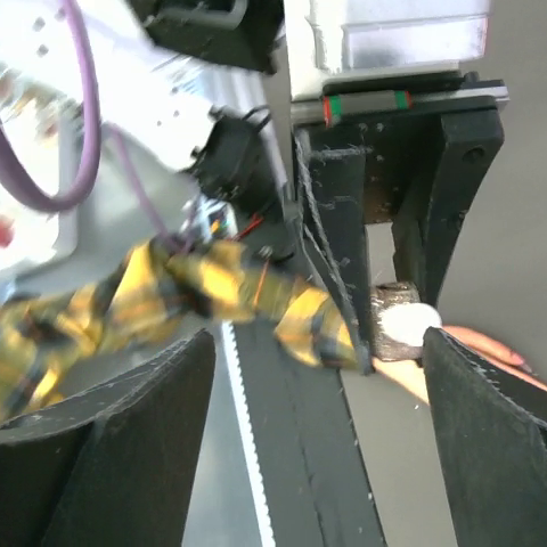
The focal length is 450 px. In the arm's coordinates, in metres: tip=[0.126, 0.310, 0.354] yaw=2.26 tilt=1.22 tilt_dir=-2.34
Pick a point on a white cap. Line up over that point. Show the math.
White cap: pixel (407, 325)
Where the gripper would land: (362, 364)
Offset right in the image ≈ 0.025 m
Offset up in the image ≈ 0.011 m
Image right, in the arm's axes = (cos(yaw), sin(yaw)) = (cos(2.26), sin(2.26)) = (-0.636, 0.772)
Image up, in the arm's axes = (-sin(yaw), cos(yaw)) = (-0.772, -0.636)
Move = offset right × image right + offset up × image up = 0.025 × (-0.636, 0.772) + 0.011 × (-0.772, -0.636) = (-0.024, 0.012) m
Goal = tip + move = (0.126, 0.310) + (-0.024, 0.012) = (0.102, 0.322) m
Length of the move = √((-0.024)² + 0.012²) = 0.027 m
Lined up already (within 0.02 m)? 0.027 ≥ 0.02, so no
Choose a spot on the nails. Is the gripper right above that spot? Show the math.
Nails: pixel (519, 358)
Where the gripper would land: (362, 364)
Offset right in the image ≈ 0.099 m
Offset up in the image ≈ 0.037 m
Image right, in the arm's axes = (cos(yaw), sin(yaw)) = (cos(2.26), sin(2.26)) = (-0.636, 0.772)
Image up, in the arm's axes = (-sin(yaw), cos(yaw)) = (-0.772, -0.636)
Move = offset right × image right + offset up × image up = 0.099 × (-0.636, 0.772) + 0.037 × (-0.772, -0.636) = (-0.092, 0.053) m
Goal = tip + move = (0.126, 0.310) + (-0.092, 0.053) = (0.034, 0.363) m
Length of the move = √((-0.092)² + 0.053²) = 0.106 m
Lined up (within 0.02 m)? 0.106 ≥ 0.02, so no
